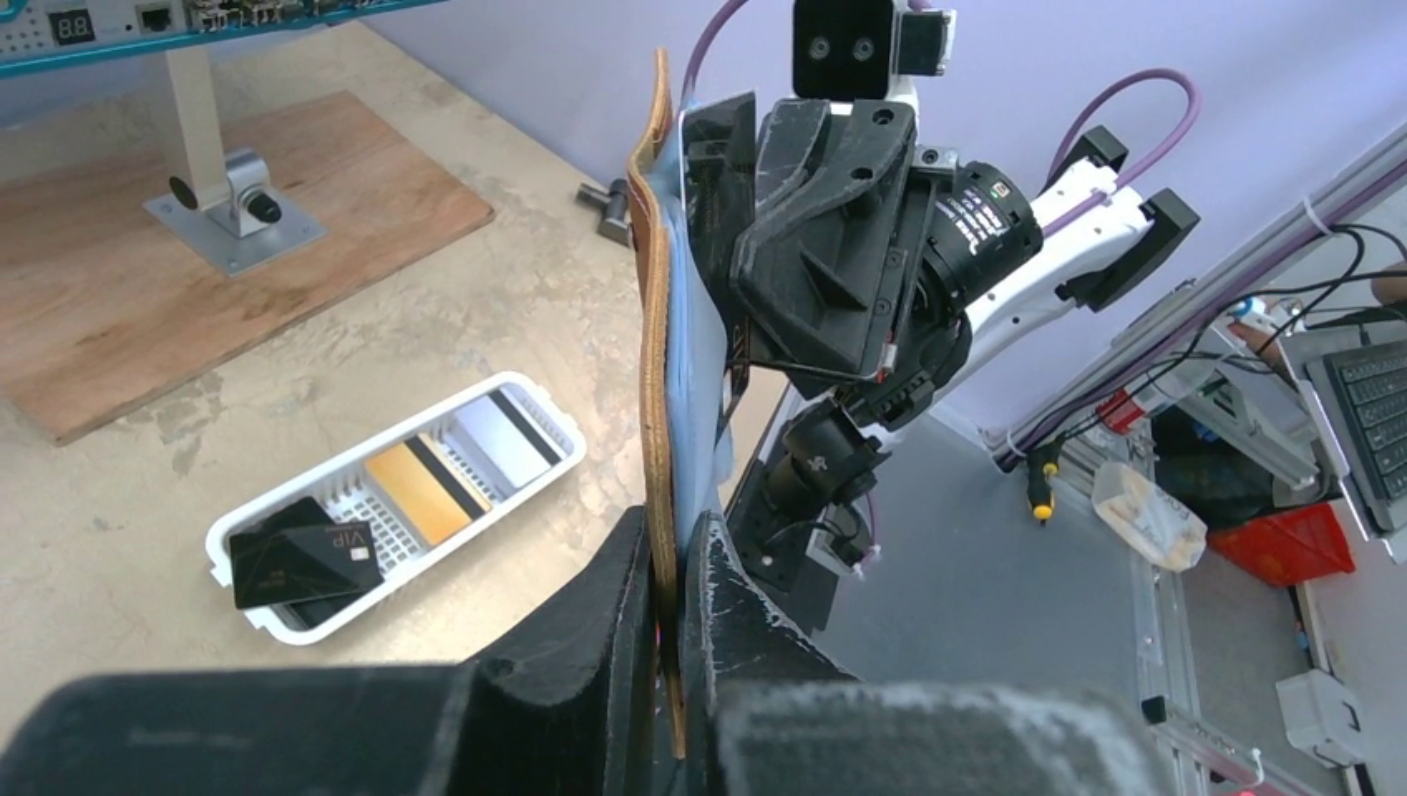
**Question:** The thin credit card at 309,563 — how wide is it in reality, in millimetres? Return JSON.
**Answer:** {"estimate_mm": 51}

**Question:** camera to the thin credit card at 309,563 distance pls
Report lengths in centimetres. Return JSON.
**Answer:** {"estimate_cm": 47.3}

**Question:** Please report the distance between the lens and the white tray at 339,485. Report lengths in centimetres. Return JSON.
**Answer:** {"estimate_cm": 53.1}

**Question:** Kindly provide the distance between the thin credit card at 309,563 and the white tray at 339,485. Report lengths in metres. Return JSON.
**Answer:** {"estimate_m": 0.074}

